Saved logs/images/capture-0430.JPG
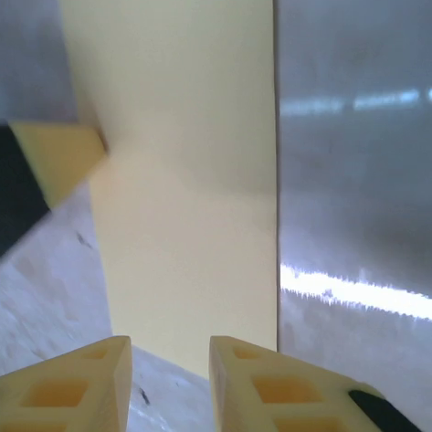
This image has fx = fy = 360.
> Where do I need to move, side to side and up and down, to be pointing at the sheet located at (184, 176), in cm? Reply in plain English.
0.5 cm to the right and 2.5 cm up in the end effector's frame.
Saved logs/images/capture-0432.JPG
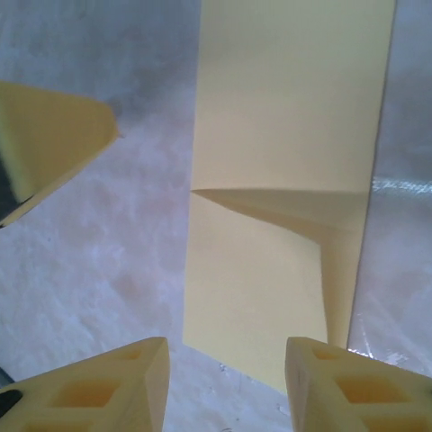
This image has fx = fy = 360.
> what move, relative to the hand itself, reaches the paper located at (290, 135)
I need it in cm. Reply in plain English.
2.9 cm to the right, 3.7 cm up and 9.2 cm forward to reach the paper located at (290, 135).
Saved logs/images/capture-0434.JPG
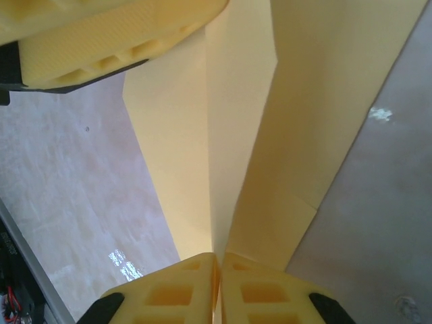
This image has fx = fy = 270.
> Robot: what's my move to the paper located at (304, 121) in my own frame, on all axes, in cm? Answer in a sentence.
Go 2.7 cm to the right, 4.8 cm up and 1.2 cm forward.
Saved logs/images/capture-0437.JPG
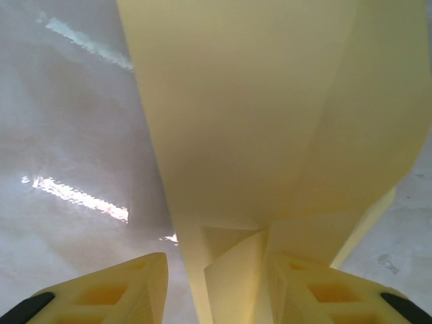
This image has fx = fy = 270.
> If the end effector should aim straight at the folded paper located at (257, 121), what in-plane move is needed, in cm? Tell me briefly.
Roughly 1.5 cm to the right and 4.3 cm up.
